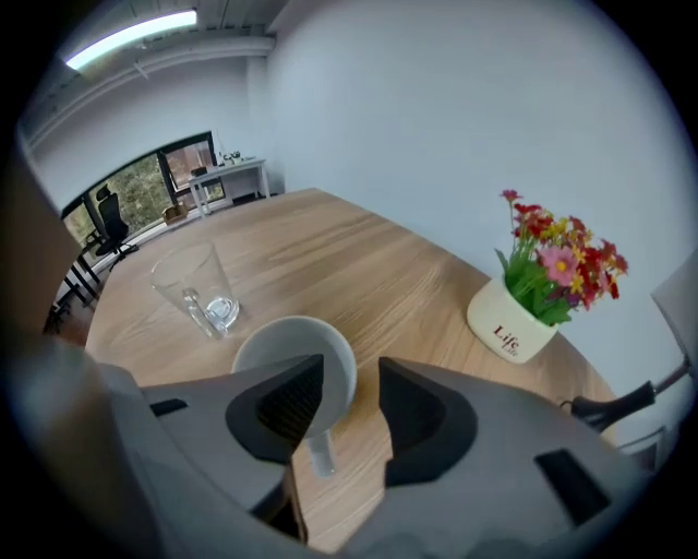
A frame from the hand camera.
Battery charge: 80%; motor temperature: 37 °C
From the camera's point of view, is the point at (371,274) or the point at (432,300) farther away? The point at (371,274).
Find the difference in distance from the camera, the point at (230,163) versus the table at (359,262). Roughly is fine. ~137 centimetres.
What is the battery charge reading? 80%
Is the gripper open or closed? The gripper is open.
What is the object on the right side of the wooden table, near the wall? A pot of colorful flowers
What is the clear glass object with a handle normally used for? Holding drinks
